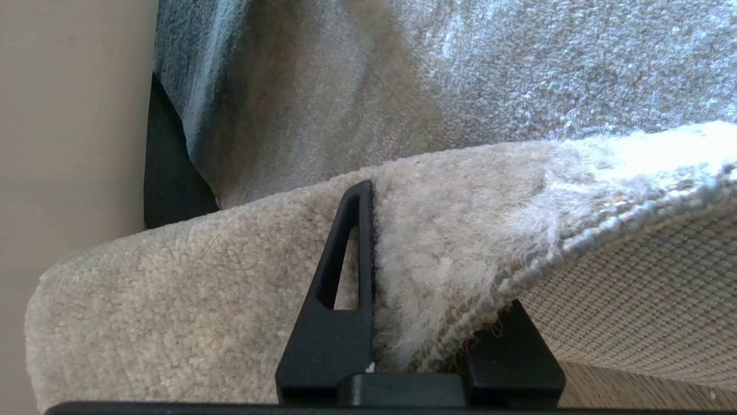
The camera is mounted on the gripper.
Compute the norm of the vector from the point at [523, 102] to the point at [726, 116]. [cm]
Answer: Just about 9.1 cm.
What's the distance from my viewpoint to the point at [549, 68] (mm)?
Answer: Somewhere near 203 mm.
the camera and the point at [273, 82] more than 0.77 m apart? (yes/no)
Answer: No.
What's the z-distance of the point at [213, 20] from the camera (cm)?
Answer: Estimated at 53.3 cm.
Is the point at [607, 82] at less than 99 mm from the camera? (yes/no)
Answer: No.
